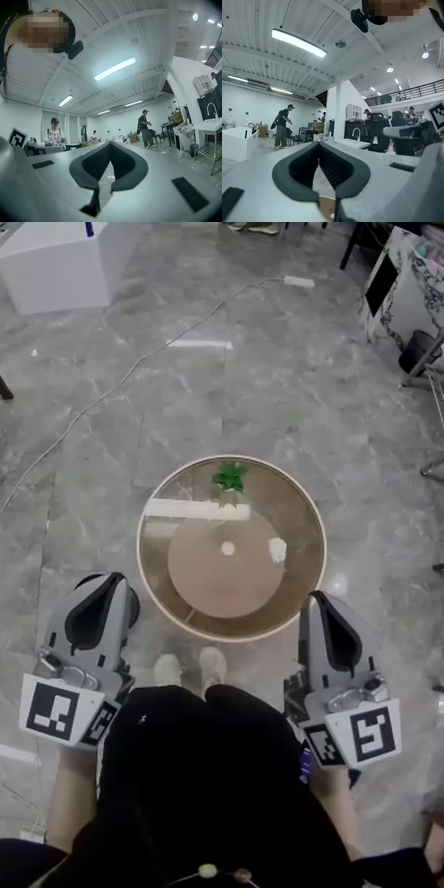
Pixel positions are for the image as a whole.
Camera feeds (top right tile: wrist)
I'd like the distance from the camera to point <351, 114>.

Approximately 363.6 cm.

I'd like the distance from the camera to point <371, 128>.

Approximately 177.9 cm.

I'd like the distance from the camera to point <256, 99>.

Approximately 315.6 cm.

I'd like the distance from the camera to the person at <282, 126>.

Approximately 251.3 cm.

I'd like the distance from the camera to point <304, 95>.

Approximately 447.4 cm.

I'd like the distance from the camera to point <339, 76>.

Approximately 259.0 cm.

